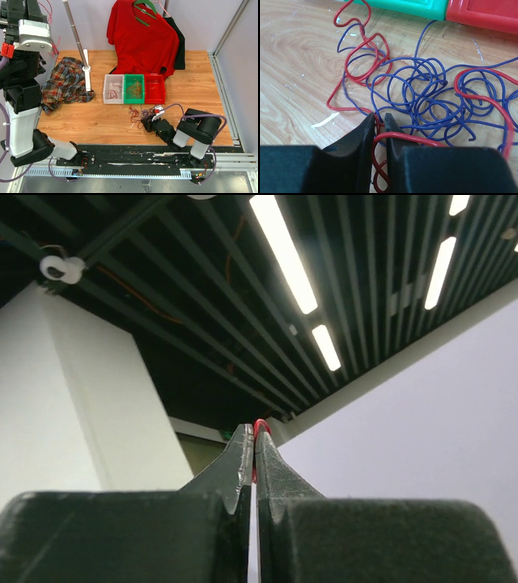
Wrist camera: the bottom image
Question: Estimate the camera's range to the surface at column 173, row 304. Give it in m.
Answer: 1.850m

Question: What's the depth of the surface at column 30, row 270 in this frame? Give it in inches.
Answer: 52.4in

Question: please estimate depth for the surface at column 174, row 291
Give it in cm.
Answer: 185.3cm

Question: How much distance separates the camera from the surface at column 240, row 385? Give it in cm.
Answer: 304.5cm

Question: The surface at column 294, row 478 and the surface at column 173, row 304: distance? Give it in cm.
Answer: 187.9cm

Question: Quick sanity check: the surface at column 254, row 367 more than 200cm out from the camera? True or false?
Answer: true

